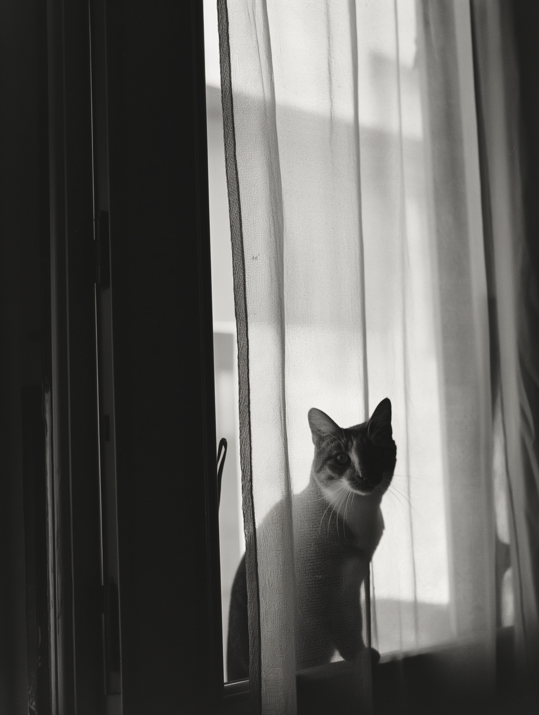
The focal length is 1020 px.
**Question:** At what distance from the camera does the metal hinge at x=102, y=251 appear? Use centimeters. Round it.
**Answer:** 117cm

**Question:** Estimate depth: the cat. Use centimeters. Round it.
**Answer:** 119cm

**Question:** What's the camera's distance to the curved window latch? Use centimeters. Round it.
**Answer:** 121cm

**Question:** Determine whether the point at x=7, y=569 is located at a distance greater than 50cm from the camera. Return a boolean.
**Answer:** True

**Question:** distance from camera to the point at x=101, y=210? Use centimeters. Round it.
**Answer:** 117cm

